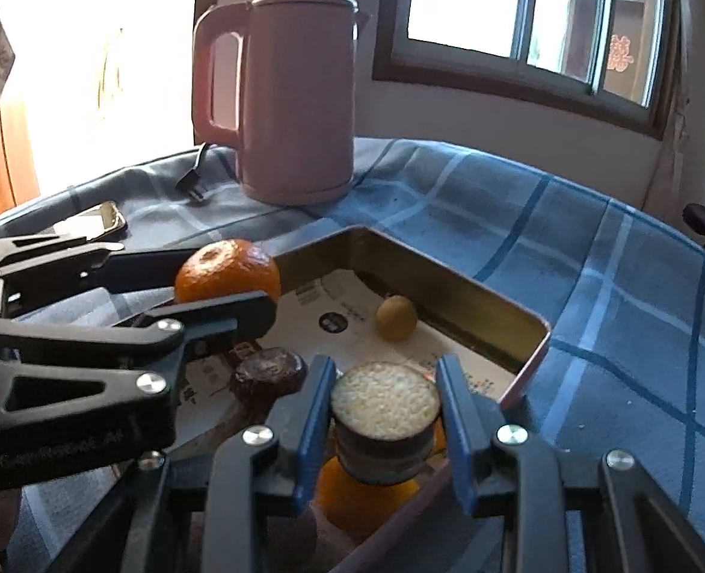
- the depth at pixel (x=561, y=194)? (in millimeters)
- 339 millimeters.
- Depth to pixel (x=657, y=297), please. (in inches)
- 9.9 inches.
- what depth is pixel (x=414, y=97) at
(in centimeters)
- 108.7 centimeters.
